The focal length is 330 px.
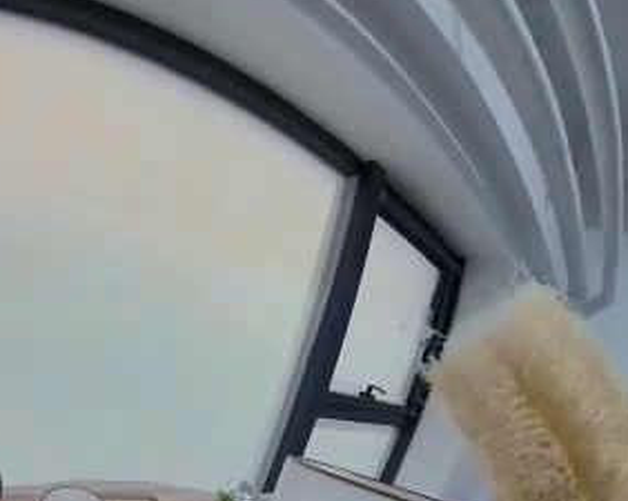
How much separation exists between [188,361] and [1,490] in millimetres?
716

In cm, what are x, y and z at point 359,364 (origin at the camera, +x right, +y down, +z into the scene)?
(20.7, 45.7, 142.5)

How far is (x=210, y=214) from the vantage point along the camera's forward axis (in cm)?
98.3

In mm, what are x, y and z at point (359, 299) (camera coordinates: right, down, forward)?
(183, 187, 1415)

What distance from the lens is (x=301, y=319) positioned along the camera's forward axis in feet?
4.020

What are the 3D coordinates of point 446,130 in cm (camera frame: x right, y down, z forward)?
(45.9, -41.8, 127.1)

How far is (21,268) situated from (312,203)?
95.8 centimetres

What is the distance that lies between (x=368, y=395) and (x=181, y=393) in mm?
893

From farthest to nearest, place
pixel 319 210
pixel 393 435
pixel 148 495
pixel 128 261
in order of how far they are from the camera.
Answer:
pixel 393 435 → pixel 319 210 → pixel 128 261 → pixel 148 495

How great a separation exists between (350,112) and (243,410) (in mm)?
1027

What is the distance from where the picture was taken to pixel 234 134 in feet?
3.495

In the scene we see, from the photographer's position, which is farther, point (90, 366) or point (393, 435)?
point (393, 435)

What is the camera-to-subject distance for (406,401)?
5.529 feet

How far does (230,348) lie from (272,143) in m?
0.679

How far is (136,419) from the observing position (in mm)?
754

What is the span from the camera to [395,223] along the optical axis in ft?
5.129

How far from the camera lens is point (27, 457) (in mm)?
516

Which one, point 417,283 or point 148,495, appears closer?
point 148,495

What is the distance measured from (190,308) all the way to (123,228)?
29.1 cm

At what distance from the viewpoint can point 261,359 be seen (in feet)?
3.574

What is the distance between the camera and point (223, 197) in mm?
1020

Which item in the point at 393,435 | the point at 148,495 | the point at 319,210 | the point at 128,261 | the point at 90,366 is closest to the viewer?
the point at 148,495
